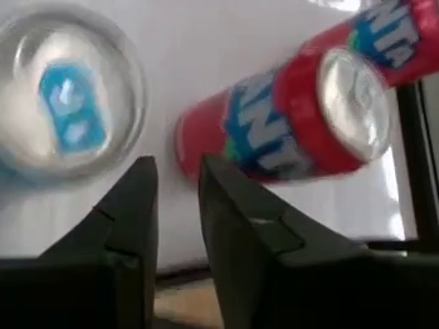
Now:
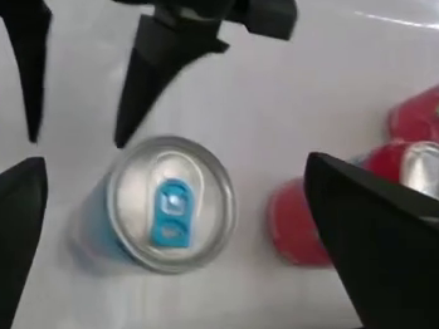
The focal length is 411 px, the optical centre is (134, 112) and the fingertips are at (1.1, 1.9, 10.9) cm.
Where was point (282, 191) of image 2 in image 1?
[192, 112]
